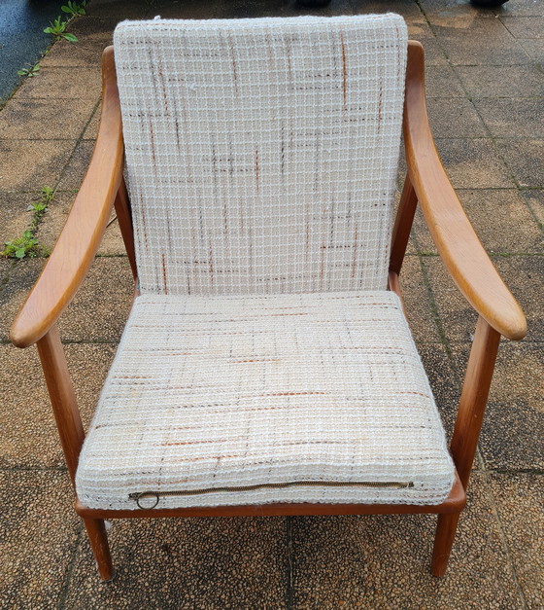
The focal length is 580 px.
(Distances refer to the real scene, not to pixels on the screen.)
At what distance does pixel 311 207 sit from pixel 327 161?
124 mm

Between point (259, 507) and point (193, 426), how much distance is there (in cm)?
21

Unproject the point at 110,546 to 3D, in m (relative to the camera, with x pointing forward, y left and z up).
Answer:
(1.52, 0.42, -0.63)

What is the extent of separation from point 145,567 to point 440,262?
1.65 metres

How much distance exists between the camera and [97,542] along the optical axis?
4.41 feet

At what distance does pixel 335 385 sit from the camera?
4.17 ft

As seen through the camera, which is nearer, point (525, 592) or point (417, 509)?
point (417, 509)

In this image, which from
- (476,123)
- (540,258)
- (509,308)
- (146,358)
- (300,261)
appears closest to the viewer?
(509,308)

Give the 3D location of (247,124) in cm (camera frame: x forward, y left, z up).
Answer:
(148, 6, 46)

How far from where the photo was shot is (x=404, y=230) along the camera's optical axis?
1663 millimetres

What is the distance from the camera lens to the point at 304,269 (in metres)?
1.60

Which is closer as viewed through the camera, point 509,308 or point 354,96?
point 509,308

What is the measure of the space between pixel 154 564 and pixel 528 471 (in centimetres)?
107

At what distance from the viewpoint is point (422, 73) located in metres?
1.48

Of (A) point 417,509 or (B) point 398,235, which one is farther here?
(B) point 398,235

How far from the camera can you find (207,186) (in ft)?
4.99

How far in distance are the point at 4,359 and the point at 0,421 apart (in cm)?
29

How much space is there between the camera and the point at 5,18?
5137 mm

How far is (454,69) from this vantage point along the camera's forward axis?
156 inches

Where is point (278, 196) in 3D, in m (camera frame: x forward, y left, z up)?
(1.53, -0.02, 0.29)

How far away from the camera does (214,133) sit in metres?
1.49

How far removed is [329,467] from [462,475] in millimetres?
331

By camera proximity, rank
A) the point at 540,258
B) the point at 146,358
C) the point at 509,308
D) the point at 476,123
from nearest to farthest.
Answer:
the point at 509,308, the point at 146,358, the point at 540,258, the point at 476,123
